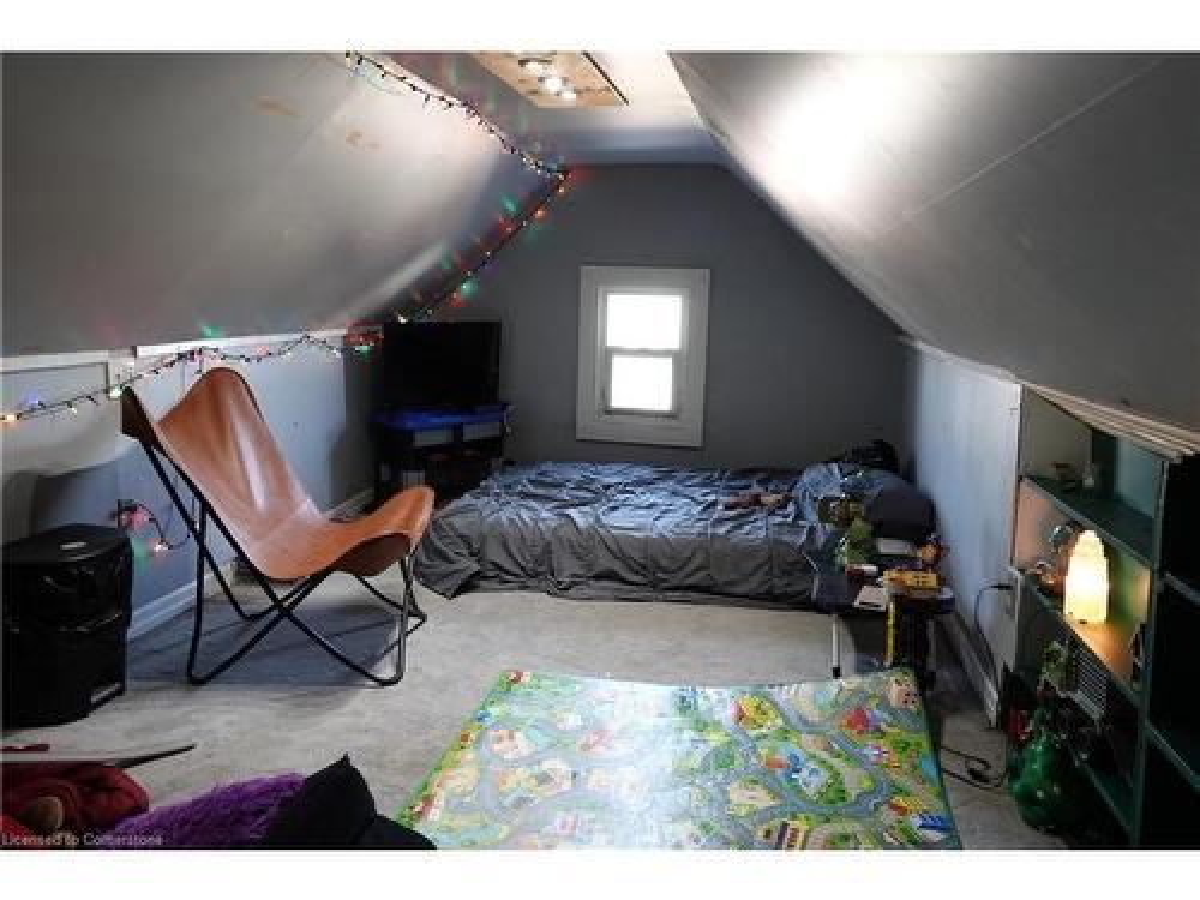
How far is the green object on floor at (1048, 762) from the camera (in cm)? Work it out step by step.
Edge pixels: (1042, 707), (1049, 833)
Real size ≈ 32.7 cm
Size in the image = √((1049 − 1042)² + (833 − 707)²) = 126 px
Focal length ≈ 850 px
Depth = focal length × real size ÷ size in the image = 850 × 32.7 ÷ 126 = 220.6 cm
